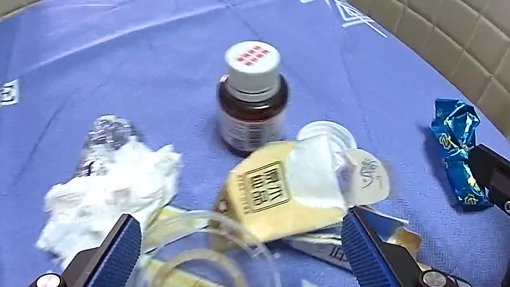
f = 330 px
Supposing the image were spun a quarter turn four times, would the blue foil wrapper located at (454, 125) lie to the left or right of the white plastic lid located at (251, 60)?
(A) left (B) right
(B)
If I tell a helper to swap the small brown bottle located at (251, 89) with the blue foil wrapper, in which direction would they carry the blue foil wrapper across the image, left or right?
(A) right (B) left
(B)
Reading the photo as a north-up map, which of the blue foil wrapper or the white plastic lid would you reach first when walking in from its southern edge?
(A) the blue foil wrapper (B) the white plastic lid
(A)
